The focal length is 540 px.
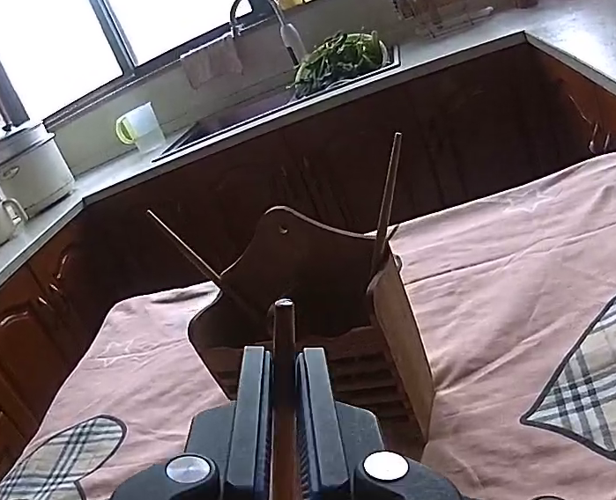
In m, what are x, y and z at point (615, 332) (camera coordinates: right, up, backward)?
(0.243, -0.067, -0.377)

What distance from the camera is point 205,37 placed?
2043mm

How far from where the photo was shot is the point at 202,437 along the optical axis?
0.092 m

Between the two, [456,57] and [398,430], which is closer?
[398,430]

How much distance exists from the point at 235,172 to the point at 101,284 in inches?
22.64

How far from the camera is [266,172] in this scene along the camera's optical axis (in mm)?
1514

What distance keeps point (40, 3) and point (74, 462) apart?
228.9 cm

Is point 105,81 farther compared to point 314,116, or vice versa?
point 105,81

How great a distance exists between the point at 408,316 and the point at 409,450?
0.333 ft

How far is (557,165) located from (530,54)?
0.310m

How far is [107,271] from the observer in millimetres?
1681

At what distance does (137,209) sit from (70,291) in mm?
331

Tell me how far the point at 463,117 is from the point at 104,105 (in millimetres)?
1475

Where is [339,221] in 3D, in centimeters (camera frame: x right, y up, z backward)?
(9.2, 8.2, -156.2)

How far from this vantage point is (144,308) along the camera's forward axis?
784 mm

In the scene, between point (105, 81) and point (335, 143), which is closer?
point (335, 143)

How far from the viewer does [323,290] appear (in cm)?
39.5

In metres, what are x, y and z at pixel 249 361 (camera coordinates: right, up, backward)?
(-0.012, -0.024, -0.115)

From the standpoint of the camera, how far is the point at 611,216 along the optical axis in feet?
1.667

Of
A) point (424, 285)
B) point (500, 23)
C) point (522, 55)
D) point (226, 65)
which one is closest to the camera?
point (424, 285)

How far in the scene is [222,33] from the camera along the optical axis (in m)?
2.007

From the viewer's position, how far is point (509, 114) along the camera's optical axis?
1.321 m

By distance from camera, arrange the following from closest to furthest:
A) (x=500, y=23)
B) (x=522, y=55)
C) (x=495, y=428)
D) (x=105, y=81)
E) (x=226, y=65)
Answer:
(x=495, y=428)
(x=522, y=55)
(x=500, y=23)
(x=226, y=65)
(x=105, y=81)
